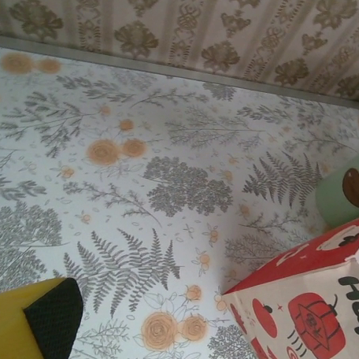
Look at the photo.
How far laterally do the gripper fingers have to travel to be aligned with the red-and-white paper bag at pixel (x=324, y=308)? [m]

Should be 0.063 m to the right.

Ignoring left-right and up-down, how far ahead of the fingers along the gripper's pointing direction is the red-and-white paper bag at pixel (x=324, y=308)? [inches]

2.9 in forward.

